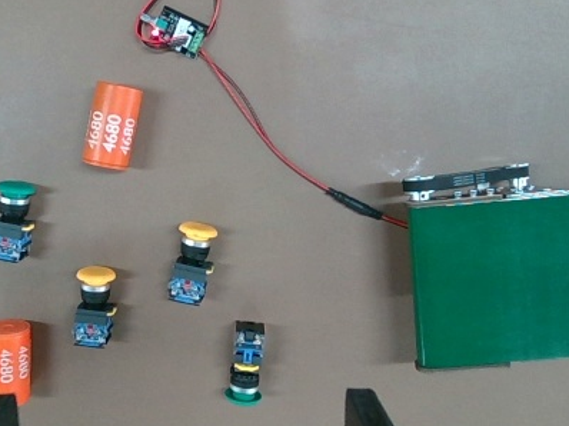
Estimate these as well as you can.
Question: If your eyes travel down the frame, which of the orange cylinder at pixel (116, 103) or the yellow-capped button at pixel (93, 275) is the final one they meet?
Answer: the yellow-capped button

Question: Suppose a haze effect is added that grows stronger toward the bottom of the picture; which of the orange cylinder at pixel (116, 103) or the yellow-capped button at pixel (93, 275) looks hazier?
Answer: the yellow-capped button

